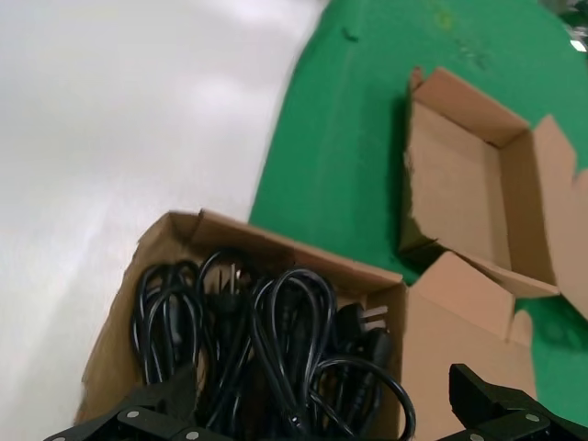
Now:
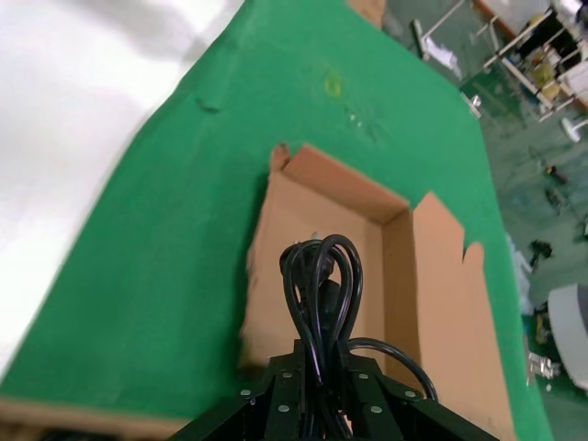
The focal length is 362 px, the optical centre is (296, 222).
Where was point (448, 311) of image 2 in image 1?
[567, 226]
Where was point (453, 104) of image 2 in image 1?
[556, 35]
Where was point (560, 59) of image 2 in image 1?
out of view
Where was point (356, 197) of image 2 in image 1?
[478, 119]
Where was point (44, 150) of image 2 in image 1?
[238, 72]
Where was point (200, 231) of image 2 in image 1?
[356, 142]
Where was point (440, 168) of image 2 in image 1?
[547, 99]
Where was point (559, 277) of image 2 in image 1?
out of view
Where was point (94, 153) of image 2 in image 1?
[271, 75]
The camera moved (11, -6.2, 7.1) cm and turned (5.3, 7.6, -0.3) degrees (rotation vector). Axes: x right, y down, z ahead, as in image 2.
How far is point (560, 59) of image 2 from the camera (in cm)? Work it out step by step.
Same point in image 1: out of view, so can't triangulate
Depth by eye ≈ 396.4 cm
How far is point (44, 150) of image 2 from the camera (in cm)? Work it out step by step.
Same point in image 1: (238, 72)
Lens distortion: small
Without the rotation = (238, 72) rotated by (-5.3, -7.6, 0.3) degrees = (191, 106)
Parallax in x = 191 − 44 = 147 px
Pixels from centre = 191 − 296 = -105 px
Depth = (focal length × move right − pixels from centre × move ahead) / parallax = (362 × 11 − (-105) × 7.1) / 147 = (3982 − (-745.5)) / 147 = 4727.5 / 147 = 32.2 cm
